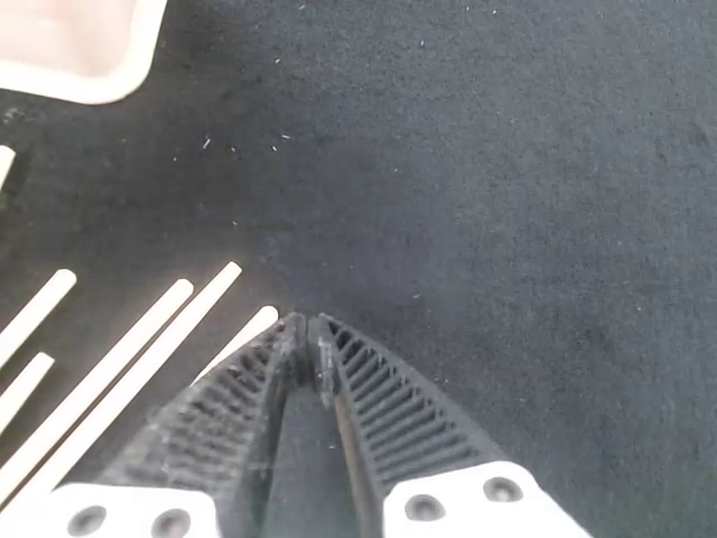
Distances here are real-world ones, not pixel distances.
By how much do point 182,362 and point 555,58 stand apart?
178 millimetres

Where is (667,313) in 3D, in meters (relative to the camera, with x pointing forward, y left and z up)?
(0.178, -0.110, -0.018)

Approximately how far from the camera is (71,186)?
159 mm

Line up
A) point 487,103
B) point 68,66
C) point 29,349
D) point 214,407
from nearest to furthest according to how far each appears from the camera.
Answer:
1. point 214,407
2. point 29,349
3. point 68,66
4. point 487,103

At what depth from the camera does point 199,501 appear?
0.073 meters

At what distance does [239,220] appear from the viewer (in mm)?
164

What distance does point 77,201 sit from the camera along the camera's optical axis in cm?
15.8

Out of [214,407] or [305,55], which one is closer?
[214,407]

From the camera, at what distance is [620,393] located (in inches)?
6.58

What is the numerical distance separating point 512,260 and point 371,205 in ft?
0.171

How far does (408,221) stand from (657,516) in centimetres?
12.1

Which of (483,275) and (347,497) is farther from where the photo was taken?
(483,275)

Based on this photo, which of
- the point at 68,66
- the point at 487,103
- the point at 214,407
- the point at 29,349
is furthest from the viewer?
the point at 487,103

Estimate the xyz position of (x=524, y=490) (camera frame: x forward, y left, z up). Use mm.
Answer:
(76, -26, -34)

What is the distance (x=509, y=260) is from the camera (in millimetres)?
175

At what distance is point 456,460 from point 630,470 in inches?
4.28

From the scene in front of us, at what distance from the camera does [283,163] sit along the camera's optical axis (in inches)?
6.78

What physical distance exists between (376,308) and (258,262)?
0.041 metres

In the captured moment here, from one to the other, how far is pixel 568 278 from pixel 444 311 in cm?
4.7

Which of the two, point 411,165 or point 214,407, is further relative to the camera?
point 411,165

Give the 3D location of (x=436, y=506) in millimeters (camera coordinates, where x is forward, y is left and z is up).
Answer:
(75, -12, -36)

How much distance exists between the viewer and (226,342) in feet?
0.500

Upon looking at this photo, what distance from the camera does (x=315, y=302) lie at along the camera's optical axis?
0.527ft
